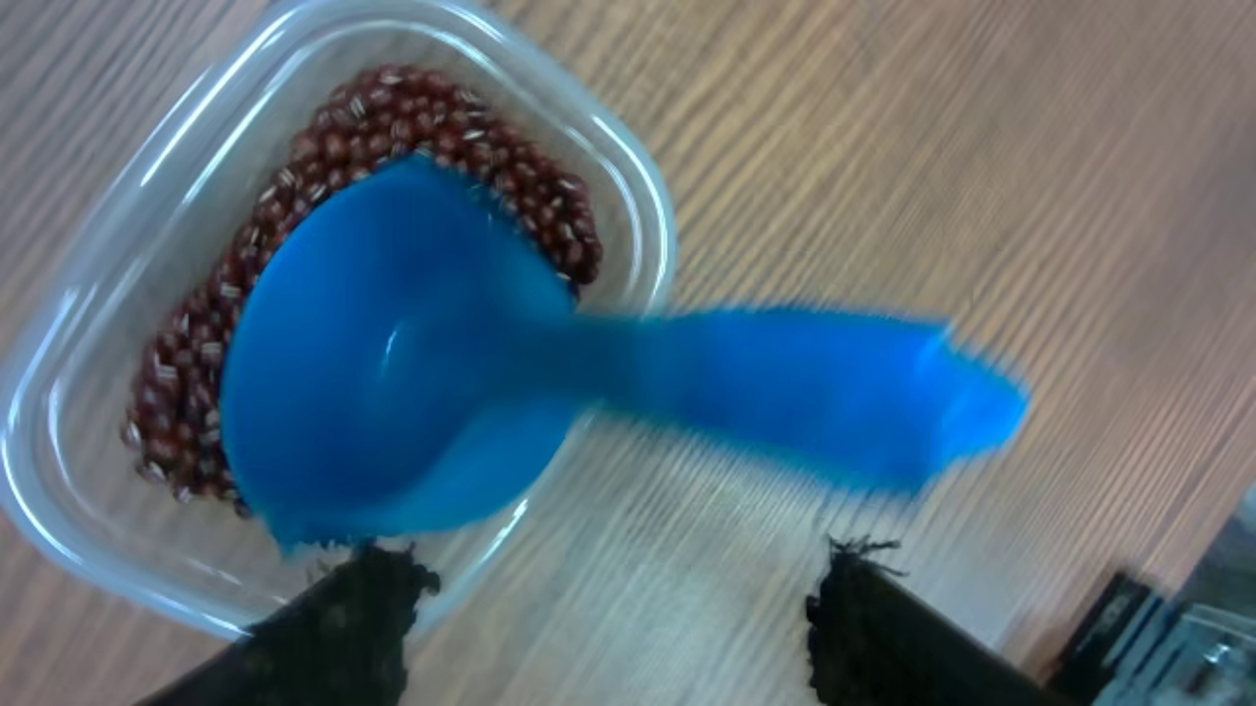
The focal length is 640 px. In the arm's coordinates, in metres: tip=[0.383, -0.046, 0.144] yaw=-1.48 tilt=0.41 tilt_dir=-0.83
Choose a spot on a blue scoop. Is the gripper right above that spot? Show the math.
Blue scoop: at (420, 363)
Going straight down, the gripper lands at: (526, 428)
Offset right in the image ≈ -0.026 m
Offset up in the image ≈ 0.016 m
Image right, in the arm's axes = (cos(yaw), sin(yaw)) = (cos(-1.48), sin(-1.48)) = (0.091, -0.996)
Image up, in the arm's axes = (-sin(yaw), cos(yaw)) = (0.996, 0.091)
Move = offset right × image right + offset up × image up = -0.026 × (0.091, -0.996) + 0.016 × (0.996, 0.091) = (0.014, 0.027) m
New position = tip + move = (0.383, -0.046) + (0.014, 0.027) = (0.397, -0.019) m
Length of the move = √(0.014² + 0.027²) = 0.030 m
Lined up (within 0.02 m)? 0.030 ≥ 0.02, so no
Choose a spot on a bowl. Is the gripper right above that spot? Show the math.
Bowl: at (171, 555)
Going straight down, the gripper lands at: (526, 428)
Offset right in the image ≈ -0.109 m
Offset up in the image ≈ -0.056 m
Image right, in the arm's axes = (cos(yaw), sin(yaw)) = (cos(-1.48), sin(-1.48)) = (0.091, -0.996)
Image up, in the arm's axes = (-sin(yaw), cos(yaw)) = (0.996, 0.091)
Move = offset right × image right + offset up × image up = -0.109 × (0.091, -0.996) + (-0.056) × (0.996, 0.091) = (-0.066, 0.103) m
New position = tip + move = (0.383, -0.046) + (-0.066, 0.103) = (0.317, 0.057) m
Length of the move = √((-0.066)² + 0.103²) = 0.122 m
Lined up (within 0.02 m)? 0.122 ≥ 0.02, so no
